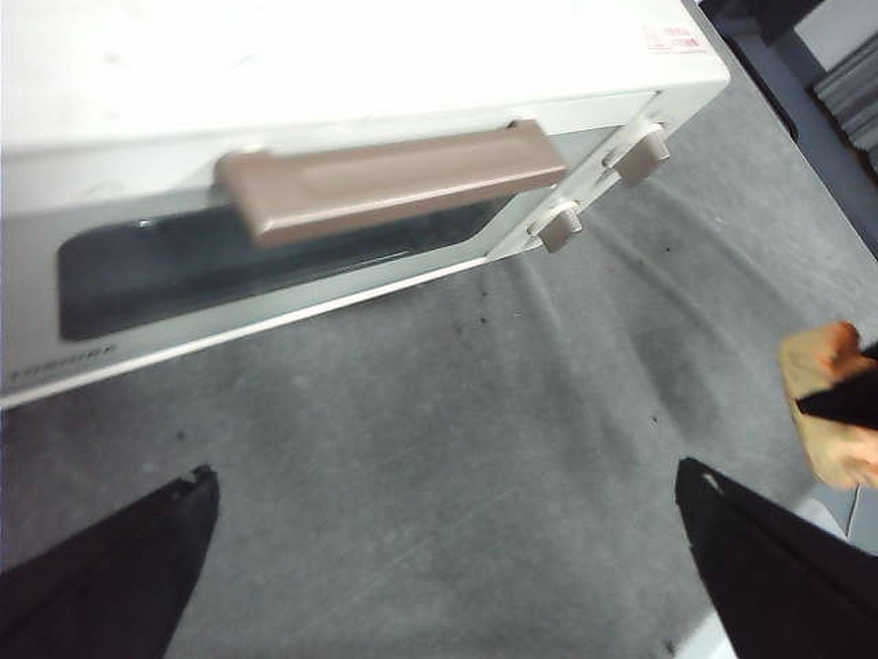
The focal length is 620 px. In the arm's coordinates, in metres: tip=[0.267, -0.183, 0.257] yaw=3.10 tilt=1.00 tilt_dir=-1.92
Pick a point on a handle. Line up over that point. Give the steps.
Handle: pixel (391, 180)
Going straight down, the gripper lands at: (245, 629)
Offset right in the picture: about -0.007 m (as if seen from straight overhead; perspective puts the point's pixel right of the landing spot)
Offset up in the picture: about 0.111 m
Picture right, in the arm's axes = (cos(yaw), sin(yaw)) = (cos(3.10), sin(3.10)) = (-0.999, 0.042)
Picture up, in the arm's axes = (-sin(yaw), cos(yaw)) = (-0.042, -0.999)
Move = offset right * picture right + offset up * picture up = -0.007 * (-0.999, 0.042) + 0.111 * (-0.042, -0.999) = (0.002, -0.111) m
Target = tip + move = (0.267, -0.183) + (0.002, -0.111) = (0.269, -0.294) m
Distance to move = sqrt(0.002^2 + (-0.111)^2) = 0.111 m
Lined up to begin with (within 0.02 m)? 0.111 >= 0.02, so no
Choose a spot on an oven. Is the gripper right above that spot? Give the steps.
Oven: pixel (345, 83)
Going straight down, the gripper lands at: (245, 629)
Offset right in the picture: about -0.028 m (as if seen from straight overhead; perspective puts the point's pixel right of the landing spot)
Offset up in the picture: about 0.129 m
Picture right, in the arm's axes = (cos(yaw), sin(yaw)) = (cos(3.10), sin(3.10)) = (-0.999, 0.042)
Picture up, in the arm's axes = (-sin(yaw), cos(yaw)) = (-0.042, -0.999)
Move = offset right * picture right + offset up * picture up = -0.028 * (-0.999, 0.042) + 0.129 * (-0.042, -0.999) = (0.023, -0.130) m
Target = tip + move = (0.267, -0.183) + (0.023, -0.130) = (0.290, -0.313) m
Distance to move = sqrt(0.023^2 + (-0.130)^2) = 0.132 m
Lined up (within 0.02 m)? 0.132 >= 0.02, so no
